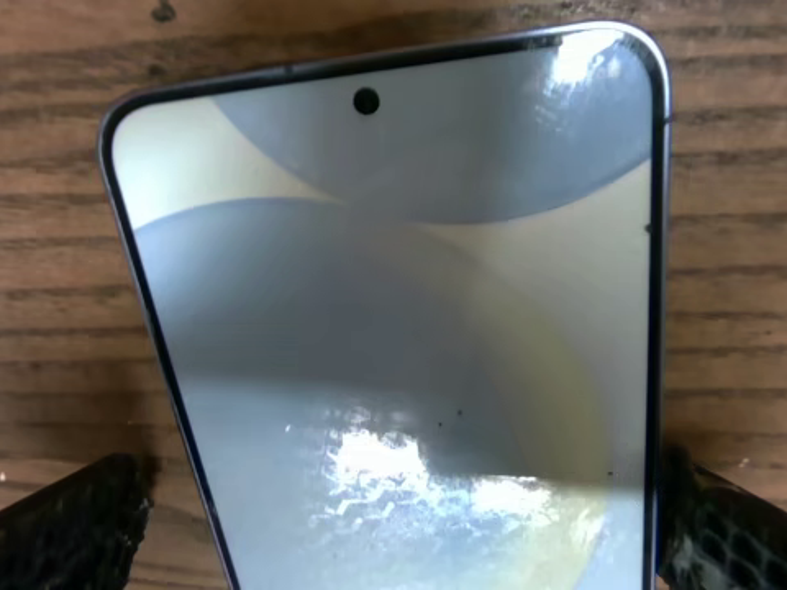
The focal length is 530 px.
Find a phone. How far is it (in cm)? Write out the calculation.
Pixel: (391, 207)
Edges: (145, 306), (661, 306)
Size in the image = 661 − 145 = 516 px
Real size ≈ 7.4 cm
Distance = focal length × real size / size in the image = 530 × 7.4 / 516 = 7.6 cm
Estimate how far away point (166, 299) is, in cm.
7.7
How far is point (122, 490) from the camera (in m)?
0.089
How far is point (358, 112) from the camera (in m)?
0.067
